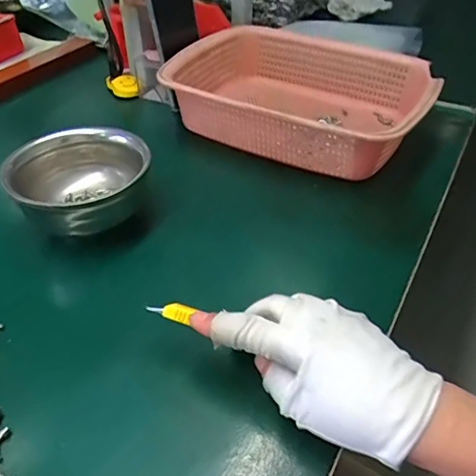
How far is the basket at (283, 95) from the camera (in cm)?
56.8
